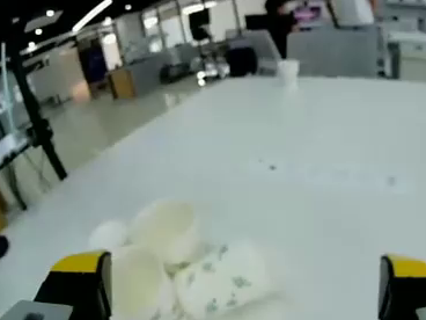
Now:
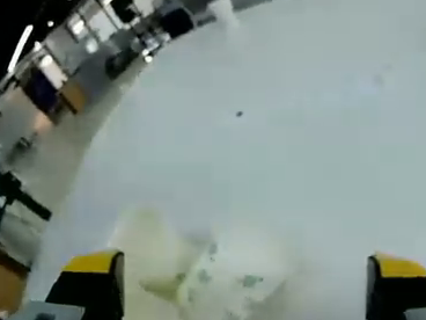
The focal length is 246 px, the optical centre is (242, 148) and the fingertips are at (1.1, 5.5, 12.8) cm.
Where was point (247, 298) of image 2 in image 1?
[233, 295]
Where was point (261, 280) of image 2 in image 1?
[249, 285]
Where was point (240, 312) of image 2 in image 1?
[222, 304]
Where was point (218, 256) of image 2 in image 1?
[225, 256]
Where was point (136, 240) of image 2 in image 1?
[159, 222]
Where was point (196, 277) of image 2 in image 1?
[200, 266]
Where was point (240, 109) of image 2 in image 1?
[268, 162]
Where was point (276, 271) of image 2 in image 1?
[263, 283]
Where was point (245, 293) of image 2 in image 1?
[233, 291]
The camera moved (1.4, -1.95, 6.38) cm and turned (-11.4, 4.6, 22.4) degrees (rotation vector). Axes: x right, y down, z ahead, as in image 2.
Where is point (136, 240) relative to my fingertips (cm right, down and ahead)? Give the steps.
In image 1: (159, 222)
Lens distortion: too large to triangulate
Depth ≈ 17.0 cm
Right of the camera ≈ -8.3 cm
Down from the camera ≈ 7.2 cm
From the fingertips = (right, down, depth) - fingertips = (-8.3, 7.2, 17.0) - (1.1, 5.5, 12.8) = (-9.4, 1.7, 4.2) cm
Between the fingers? no
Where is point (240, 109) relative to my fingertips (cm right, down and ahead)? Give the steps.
In image 1: (268, 162)
Lens distortion: small
Without the rotation = (268, 162) rotated by (11.4, -4.6, -22.4) degrees = (243, 107)
Disparity in x = 243 - 240 = 3 px, too small to triangulate
Depth ≈ 36.3 cm
Right of the camera = (x - centre x) × depth / focal length = (240 - 242) × 36.3 / 246 = -0.3 cm
Down from the camera = (y - centre y) × depth / focal length = (109 - 148) × 36.3 / 246 = -5.8 cm
From the fingertips = (right, down, depth) - fingertips = (-0.3, -5.8, 36.3) - (1.1, 5.5, 12.8) = (-1.4, -11.3, 23.5) cm
Between the fingers? no
